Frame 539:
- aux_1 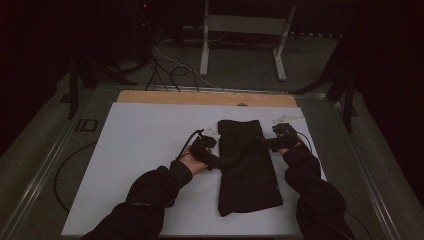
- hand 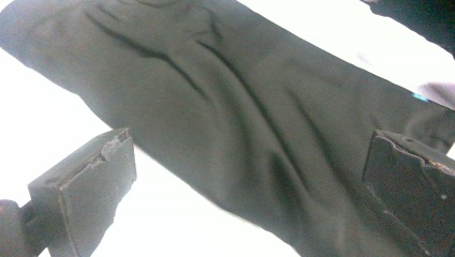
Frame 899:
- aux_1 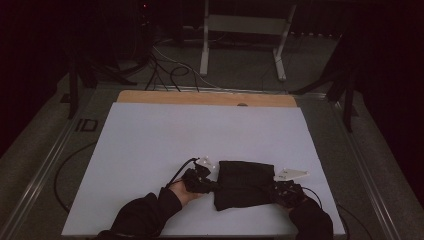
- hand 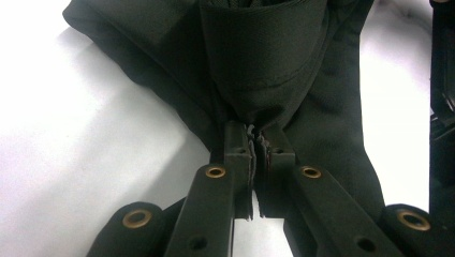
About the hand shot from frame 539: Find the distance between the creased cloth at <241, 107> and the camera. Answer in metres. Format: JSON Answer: {"estimate_m": 0.184}
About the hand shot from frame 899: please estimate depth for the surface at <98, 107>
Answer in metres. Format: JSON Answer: {"estimate_m": 0.106}
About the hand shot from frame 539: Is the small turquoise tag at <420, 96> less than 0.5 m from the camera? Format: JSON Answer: {"estimate": true}
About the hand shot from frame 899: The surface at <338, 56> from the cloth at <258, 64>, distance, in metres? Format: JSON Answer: {"estimate_m": 0.122}
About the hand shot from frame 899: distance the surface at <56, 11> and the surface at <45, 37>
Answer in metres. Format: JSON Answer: {"estimate_m": 0.017}
